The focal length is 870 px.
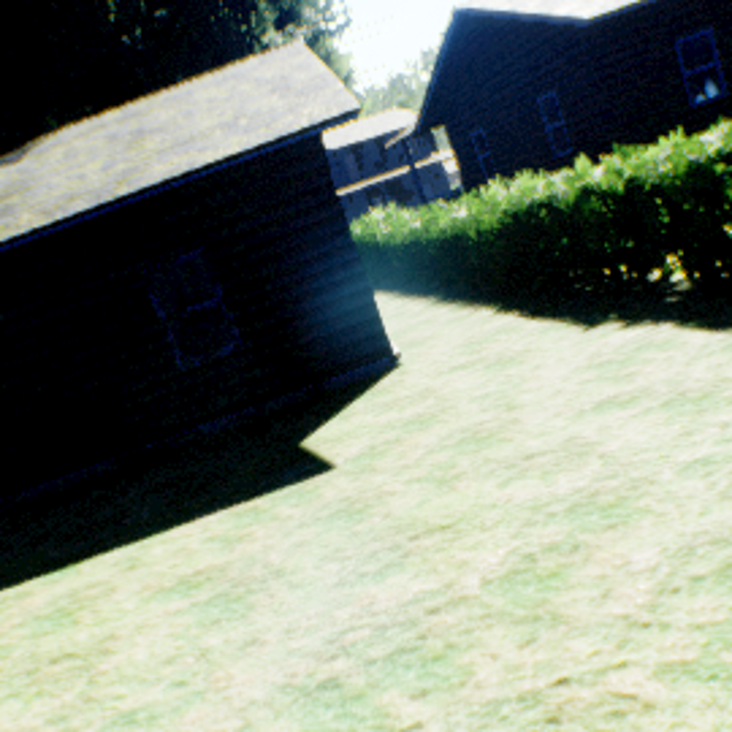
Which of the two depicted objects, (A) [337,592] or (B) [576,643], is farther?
(A) [337,592]

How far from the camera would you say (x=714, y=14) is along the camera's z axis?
2100 centimetres

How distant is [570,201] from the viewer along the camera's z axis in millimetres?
12765

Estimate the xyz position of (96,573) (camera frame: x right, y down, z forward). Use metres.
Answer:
(-2.61, 2.02, 8.20)

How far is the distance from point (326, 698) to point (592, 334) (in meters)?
7.25

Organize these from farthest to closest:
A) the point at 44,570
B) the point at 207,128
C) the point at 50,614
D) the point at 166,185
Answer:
the point at 207,128, the point at 166,185, the point at 44,570, the point at 50,614

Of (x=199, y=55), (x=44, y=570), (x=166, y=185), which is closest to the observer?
(x=44, y=570)

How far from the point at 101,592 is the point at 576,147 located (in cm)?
1830

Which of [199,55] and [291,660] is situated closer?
[291,660]

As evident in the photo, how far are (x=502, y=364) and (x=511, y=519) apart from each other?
506 cm

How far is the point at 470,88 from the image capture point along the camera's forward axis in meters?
27.1

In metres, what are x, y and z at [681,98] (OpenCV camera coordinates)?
(7.39, -6.18, 20.98)

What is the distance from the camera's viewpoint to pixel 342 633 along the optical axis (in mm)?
5145

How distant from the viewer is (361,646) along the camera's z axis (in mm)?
4892

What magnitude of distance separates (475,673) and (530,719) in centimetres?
53

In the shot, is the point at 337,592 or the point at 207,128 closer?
the point at 337,592

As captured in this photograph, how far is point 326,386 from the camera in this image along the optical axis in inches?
518

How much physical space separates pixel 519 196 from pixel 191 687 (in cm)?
1140

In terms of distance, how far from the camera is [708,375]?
7557mm

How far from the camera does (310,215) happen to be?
12.9m

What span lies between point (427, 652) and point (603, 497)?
6.11ft

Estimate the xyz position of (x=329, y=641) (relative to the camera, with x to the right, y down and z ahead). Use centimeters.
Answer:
(-22, 166, 510)

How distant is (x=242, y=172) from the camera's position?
41.9ft
